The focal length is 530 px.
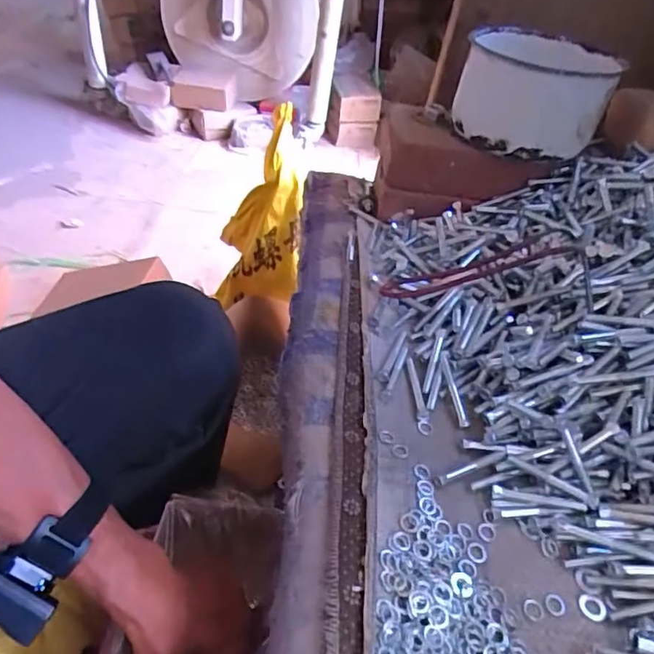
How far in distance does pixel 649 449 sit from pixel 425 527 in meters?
0.160

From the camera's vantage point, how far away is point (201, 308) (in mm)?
446

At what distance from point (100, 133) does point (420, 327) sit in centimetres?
163.7

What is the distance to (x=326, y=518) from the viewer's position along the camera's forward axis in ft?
1.112

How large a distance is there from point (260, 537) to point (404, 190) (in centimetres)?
38.4

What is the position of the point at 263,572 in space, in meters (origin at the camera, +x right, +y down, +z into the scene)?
(-0.060, 0.231, 0.497)

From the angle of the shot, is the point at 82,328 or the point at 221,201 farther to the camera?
the point at 221,201

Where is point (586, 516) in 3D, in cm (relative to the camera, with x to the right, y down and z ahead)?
(16.6, 12.2, 35.7)

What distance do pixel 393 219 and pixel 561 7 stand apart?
0.381 m

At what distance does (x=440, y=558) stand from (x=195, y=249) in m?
1.177

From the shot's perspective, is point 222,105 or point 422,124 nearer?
point 422,124

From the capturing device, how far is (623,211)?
0.481m

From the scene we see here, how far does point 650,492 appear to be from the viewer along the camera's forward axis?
14.46 inches

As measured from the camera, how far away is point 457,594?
1.033ft

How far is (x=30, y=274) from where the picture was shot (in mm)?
1142

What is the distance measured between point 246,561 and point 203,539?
0.046 m

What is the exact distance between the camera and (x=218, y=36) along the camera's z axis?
161.3cm

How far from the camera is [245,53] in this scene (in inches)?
66.10

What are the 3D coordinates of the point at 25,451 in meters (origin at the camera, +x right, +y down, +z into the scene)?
(-0.189, 0.078, 0.319)

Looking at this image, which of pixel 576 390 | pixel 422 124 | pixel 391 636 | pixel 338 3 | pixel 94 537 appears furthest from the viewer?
pixel 338 3

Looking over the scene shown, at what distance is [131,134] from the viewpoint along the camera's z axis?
1.725 m

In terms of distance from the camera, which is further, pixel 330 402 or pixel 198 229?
pixel 198 229

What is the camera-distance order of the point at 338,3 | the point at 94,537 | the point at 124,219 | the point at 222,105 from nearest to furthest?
the point at 94,537
the point at 338,3
the point at 124,219
the point at 222,105
